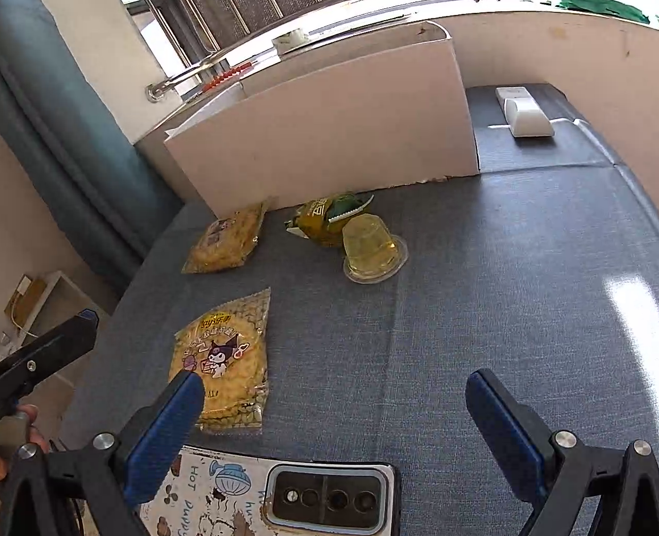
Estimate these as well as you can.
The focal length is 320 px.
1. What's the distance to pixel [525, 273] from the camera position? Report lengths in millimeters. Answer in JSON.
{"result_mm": 167}
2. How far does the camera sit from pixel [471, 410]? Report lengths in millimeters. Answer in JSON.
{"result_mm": 95}
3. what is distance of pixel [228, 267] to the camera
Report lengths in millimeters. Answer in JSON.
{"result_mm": 282}
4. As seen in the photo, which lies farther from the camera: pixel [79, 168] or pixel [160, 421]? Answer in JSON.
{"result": "pixel [79, 168]"}
